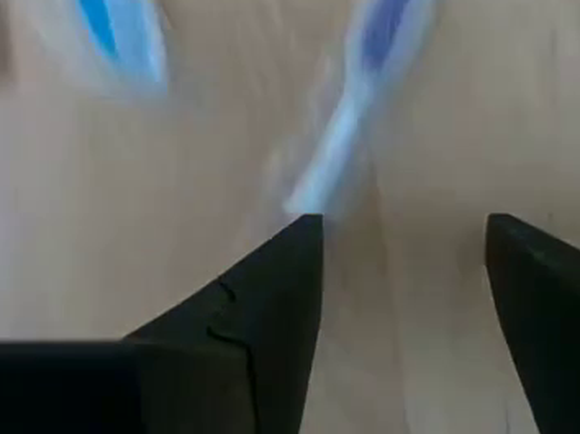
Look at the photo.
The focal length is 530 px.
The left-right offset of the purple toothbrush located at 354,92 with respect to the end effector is 0.4 in to the left.
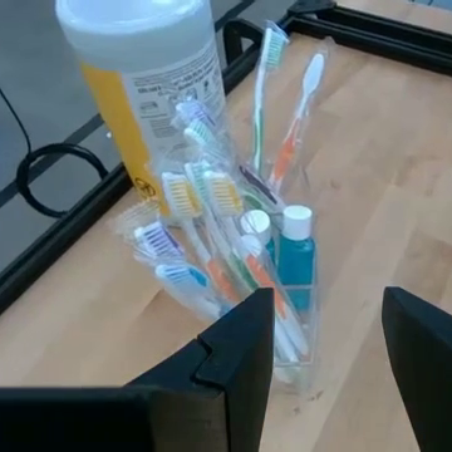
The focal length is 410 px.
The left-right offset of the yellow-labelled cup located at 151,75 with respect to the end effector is 4.2 in to the left.
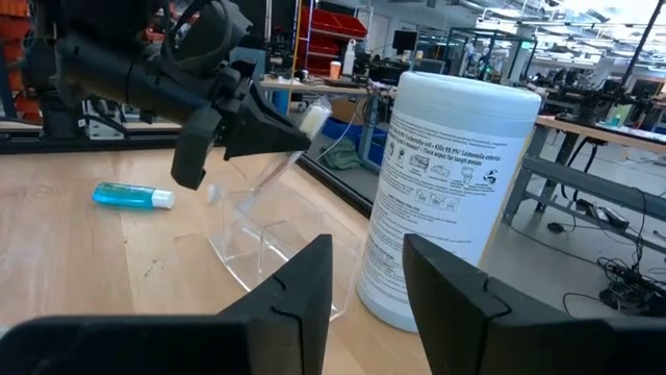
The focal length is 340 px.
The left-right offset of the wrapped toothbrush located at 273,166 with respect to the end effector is 3.1 in to the left.
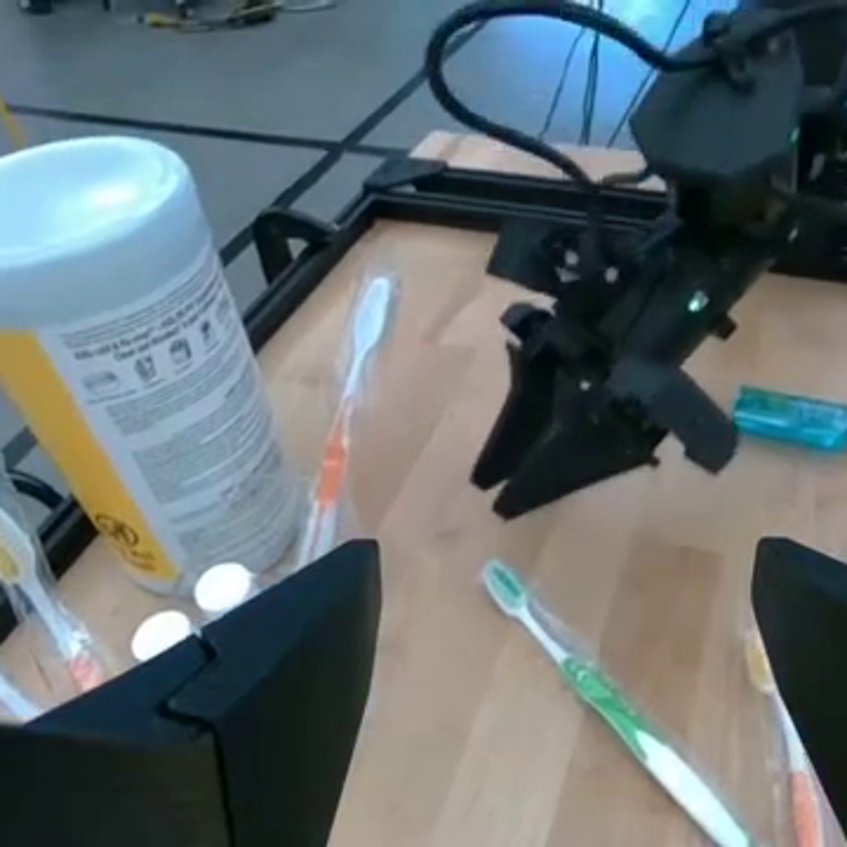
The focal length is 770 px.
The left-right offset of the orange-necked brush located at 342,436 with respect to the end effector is 3.1 in to the left.
